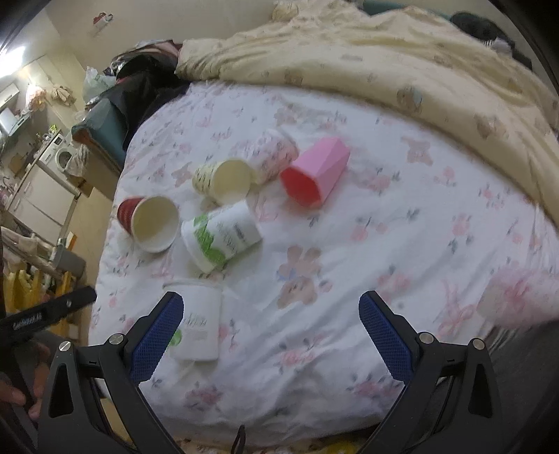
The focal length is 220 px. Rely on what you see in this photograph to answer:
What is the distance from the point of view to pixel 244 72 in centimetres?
51.2

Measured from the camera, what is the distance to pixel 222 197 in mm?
289

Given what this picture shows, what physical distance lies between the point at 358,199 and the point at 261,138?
15.7 cm

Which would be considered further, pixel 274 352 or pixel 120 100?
pixel 120 100

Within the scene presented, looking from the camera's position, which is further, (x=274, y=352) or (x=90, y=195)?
(x=90, y=195)

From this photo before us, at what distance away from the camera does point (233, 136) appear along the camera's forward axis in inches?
16.29

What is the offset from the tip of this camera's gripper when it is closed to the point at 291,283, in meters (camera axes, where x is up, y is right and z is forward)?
(-0.020, 0.022, 0.102)

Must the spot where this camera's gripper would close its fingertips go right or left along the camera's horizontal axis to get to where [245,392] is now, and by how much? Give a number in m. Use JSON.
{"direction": "left", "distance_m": 0.027}

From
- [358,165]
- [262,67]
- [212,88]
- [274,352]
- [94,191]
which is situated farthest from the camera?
[94,191]

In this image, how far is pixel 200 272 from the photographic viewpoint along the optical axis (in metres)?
0.274

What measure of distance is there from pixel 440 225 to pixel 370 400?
0.675ft

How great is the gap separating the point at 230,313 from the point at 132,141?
2.066ft

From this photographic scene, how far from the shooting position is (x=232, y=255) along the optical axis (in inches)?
9.79

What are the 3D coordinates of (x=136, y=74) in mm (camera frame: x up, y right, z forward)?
(740, -631, 651)

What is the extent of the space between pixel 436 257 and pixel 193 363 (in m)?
0.299

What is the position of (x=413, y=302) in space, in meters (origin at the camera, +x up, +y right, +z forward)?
(-0.071, 0.143, 0.173)

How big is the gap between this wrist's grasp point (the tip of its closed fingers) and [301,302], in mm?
98

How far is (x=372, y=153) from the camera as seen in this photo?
0.280 meters

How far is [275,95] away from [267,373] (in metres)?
0.548

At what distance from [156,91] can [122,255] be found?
3.034 ft

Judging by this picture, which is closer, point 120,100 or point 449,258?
point 449,258

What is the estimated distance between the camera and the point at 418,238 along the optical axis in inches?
8.01

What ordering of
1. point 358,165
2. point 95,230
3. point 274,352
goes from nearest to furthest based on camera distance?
point 274,352 < point 358,165 < point 95,230

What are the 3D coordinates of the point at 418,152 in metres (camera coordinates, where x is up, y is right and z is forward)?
(0.122, 0.224, 0.253)

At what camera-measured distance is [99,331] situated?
23.8 centimetres

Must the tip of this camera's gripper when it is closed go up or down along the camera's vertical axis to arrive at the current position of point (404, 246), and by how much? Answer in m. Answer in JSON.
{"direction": "up", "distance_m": 0.020}

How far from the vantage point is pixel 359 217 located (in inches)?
9.74
